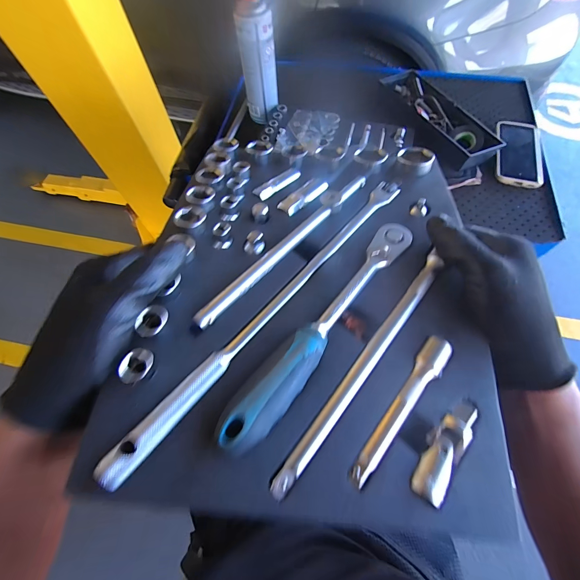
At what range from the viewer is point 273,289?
0.853 ft

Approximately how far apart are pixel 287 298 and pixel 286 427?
0.335 feet

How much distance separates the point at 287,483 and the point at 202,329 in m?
0.12

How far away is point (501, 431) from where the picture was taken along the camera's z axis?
0.702 feet

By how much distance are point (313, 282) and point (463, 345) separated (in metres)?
0.13

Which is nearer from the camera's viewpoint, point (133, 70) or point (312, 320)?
point (312, 320)

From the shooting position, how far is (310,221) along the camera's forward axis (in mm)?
308

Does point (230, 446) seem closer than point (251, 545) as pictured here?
Yes

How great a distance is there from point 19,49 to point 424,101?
1.10 meters

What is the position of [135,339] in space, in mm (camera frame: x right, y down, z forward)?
(-112, 36, 216)

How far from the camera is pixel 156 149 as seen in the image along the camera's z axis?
1.09 metres

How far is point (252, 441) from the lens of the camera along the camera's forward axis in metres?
0.19

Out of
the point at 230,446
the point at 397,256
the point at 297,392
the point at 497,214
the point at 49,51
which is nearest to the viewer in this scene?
the point at 230,446

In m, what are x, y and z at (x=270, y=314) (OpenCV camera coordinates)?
(-0.016, 0.021, 0.250)

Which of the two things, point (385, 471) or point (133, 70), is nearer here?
point (385, 471)

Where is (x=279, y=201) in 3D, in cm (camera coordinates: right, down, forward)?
(-1.1, -9.6, 32.1)

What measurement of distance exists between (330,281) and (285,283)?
40mm

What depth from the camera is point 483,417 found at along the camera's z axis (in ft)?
0.71

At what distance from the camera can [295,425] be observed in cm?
21.0

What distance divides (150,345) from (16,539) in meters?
0.19

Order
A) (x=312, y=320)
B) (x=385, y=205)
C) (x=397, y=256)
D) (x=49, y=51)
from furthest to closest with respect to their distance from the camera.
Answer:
(x=49, y=51)
(x=385, y=205)
(x=397, y=256)
(x=312, y=320)

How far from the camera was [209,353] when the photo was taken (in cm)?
22.6

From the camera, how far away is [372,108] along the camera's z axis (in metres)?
0.69
